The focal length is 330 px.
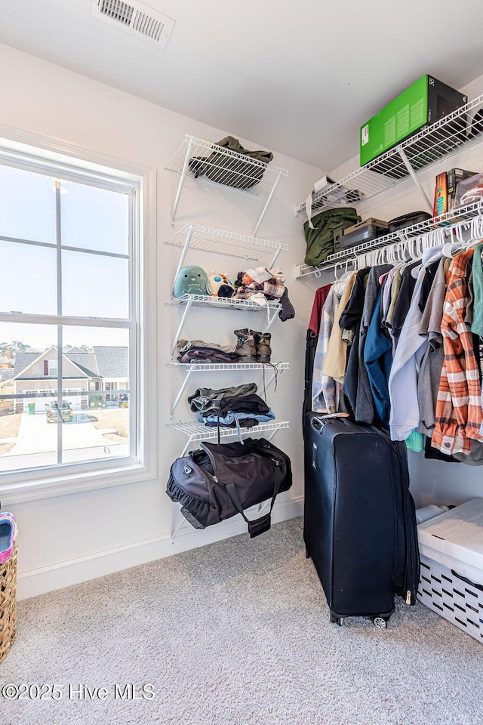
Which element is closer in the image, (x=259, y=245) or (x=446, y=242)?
(x=446, y=242)

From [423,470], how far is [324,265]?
1444 mm

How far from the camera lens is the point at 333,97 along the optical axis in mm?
1745

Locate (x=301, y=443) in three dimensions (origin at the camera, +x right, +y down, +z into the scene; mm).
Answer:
(438, 592, 2373)

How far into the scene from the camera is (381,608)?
1.34 metres

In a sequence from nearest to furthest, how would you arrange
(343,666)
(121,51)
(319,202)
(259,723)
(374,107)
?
(259,723), (343,666), (121,51), (374,107), (319,202)

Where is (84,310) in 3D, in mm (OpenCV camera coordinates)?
(-843, -282, 1750)

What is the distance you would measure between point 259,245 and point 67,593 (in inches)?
86.3

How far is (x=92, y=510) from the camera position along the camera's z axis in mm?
1680

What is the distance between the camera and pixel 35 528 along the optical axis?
1555 mm

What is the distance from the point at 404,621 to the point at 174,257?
2.08m

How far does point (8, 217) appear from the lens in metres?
1.58

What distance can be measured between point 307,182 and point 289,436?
1.85m

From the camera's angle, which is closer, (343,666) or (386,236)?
(343,666)

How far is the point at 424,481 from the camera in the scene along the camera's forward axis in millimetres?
1960

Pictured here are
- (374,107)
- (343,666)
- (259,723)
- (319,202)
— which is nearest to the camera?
(259,723)

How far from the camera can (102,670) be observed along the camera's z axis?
3.80 ft

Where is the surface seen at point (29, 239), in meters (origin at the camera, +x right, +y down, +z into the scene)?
(-1.05, -0.61, 1.62)

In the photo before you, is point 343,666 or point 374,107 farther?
point 374,107

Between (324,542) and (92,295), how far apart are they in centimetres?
169

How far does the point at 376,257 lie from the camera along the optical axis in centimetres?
190

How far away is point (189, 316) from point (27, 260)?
852 millimetres

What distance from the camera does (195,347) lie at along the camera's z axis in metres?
1.77
